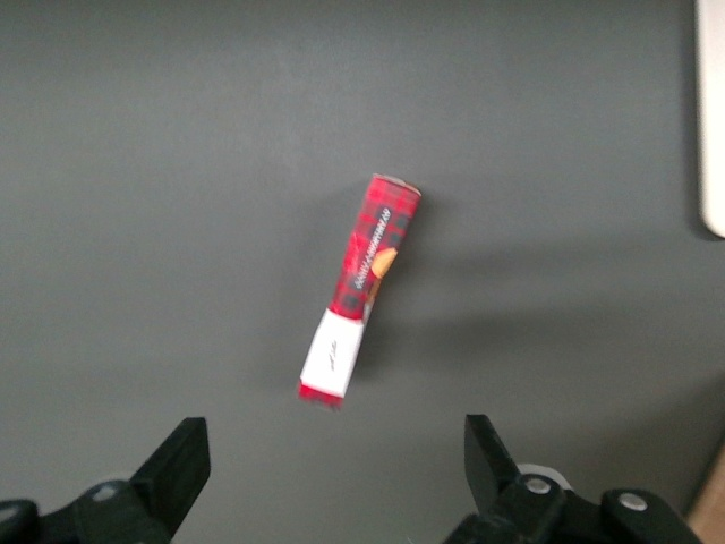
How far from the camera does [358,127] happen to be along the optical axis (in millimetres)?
437

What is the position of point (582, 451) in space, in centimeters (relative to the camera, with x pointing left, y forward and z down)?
(-24.7, 49.7, 19.8)

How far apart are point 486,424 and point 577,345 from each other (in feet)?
1.272

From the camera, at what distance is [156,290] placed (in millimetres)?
486

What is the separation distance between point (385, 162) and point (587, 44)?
0.216 meters

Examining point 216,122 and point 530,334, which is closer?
point 216,122

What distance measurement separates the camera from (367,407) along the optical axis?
19.74 inches

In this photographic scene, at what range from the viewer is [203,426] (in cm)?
14.5

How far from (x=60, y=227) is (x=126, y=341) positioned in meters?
0.143

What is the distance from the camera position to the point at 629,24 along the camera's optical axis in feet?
1.321

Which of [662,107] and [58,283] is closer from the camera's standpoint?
[662,107]

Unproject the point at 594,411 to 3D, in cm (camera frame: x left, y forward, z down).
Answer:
(-25.4, 48.6, 14.9)

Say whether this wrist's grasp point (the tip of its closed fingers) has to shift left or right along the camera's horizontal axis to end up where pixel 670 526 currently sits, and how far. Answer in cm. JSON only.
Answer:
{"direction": "right", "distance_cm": 7.3}

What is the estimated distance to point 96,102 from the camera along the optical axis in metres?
0.446

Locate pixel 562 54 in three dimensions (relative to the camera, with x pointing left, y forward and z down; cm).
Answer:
(-18.5, 41.1, -21.0)

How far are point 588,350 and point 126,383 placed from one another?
52.5 centimetres

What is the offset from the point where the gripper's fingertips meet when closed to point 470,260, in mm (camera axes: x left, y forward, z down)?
(-122, 296, -71)

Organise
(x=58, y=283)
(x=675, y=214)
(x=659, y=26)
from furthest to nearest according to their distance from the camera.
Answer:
(x=58, y=283) → (x=675, y=214) → (x=659, y=26)

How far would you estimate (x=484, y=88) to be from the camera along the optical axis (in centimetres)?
42.2

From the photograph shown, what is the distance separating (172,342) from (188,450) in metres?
0.402

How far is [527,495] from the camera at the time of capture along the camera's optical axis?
0.099 meters

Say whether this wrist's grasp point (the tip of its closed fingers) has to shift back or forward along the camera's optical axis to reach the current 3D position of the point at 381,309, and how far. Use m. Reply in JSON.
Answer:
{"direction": "forward", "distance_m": 0.313}

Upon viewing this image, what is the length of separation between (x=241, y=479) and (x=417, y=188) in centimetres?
40.2

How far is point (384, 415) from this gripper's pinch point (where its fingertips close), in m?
0.356

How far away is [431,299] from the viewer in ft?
1.545

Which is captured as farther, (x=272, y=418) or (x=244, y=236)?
(x=272, y=418)

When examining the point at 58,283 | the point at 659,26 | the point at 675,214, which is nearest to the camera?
the point at 659,26
